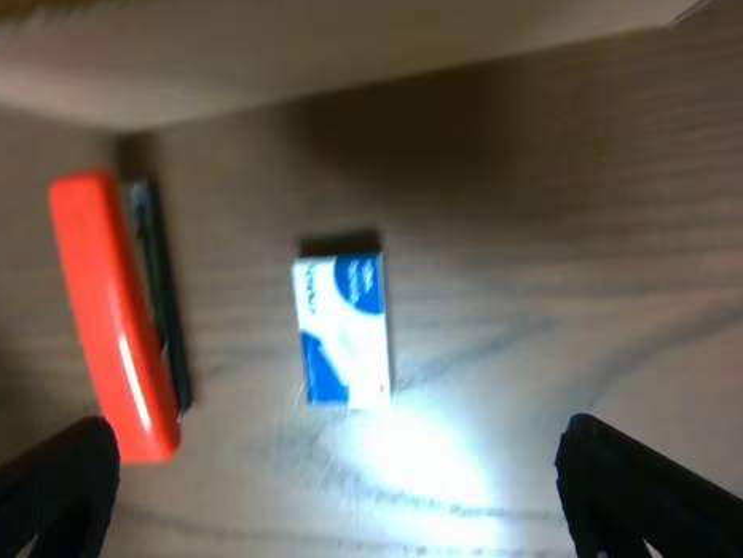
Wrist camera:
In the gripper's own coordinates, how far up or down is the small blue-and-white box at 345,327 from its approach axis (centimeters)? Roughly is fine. 2 centimeters down
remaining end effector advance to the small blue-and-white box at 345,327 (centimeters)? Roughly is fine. 8 centimeters
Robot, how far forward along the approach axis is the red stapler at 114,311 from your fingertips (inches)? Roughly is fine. 3 inches
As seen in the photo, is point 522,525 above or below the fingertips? below
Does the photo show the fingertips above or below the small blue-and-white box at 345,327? below
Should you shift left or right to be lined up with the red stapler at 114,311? left
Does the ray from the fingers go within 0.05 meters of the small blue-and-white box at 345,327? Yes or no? yes
